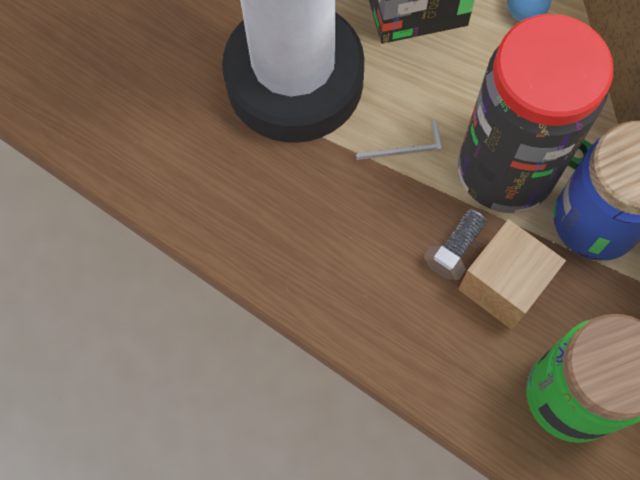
**What's the distance from my viewpoint to the hex key at pixel x=408, y=149, in centimeters? Round it. Digits only.**
65

**What's the distance from my viewpoint to the spot at pixel x=462, y=120, in centimeters? Round it. Digits only.**
66

**What's the distance from my viewpoint to the jar at pixel x=589, y=380, in centimeters? Round it. Digits only.**
49

**What's the distance from my viewpoint to the spot at pixel x=290, y=21, in centimeters? Round it. Digits only.**
54

**What's the distance from my viewpoint to the cube at pixel x=510, y=274, in centimeters? Round it. Digits only.**
57

**What's the distance from my viewpoint to the spot at pixel x=122, y=228, in centimeters? Round it. Digits only.**
134

**Where along the depth axis is the spot at pixel x=601, y=363, counting from the camera, in centimeters? Round it. Digits only.**
49

